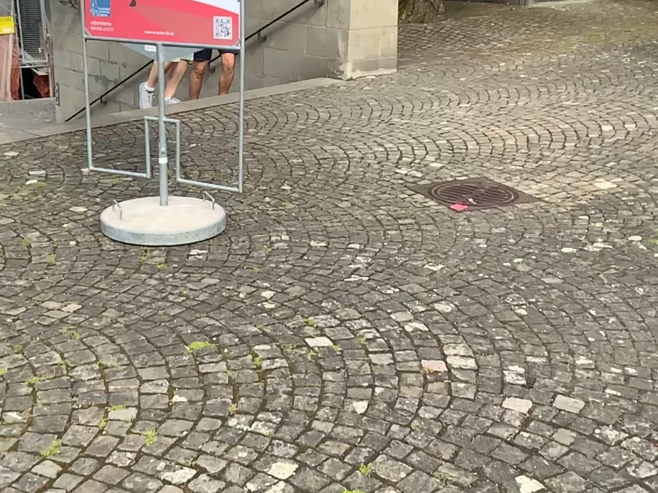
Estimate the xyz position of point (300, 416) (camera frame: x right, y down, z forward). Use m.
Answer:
(-0.09, 0.53, 2.84)

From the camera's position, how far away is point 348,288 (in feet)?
12.7

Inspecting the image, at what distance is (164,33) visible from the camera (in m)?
4.33

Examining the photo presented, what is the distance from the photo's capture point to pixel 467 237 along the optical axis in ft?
14.7

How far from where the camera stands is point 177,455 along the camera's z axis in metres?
2.62

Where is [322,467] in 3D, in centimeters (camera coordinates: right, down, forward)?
(-2, 62, 259)

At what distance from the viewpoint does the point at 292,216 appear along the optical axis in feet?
15.7

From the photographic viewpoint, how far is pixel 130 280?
12.8 feet

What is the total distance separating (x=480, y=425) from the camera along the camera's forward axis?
2839mm

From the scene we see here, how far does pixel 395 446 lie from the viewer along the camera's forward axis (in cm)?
271

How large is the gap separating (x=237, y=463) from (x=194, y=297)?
4.12 feet

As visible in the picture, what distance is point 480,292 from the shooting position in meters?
3.86

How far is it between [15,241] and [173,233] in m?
0.75

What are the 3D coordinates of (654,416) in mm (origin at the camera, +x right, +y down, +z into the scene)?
(1018, 530, 2905)

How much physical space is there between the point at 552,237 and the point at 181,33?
207 cm
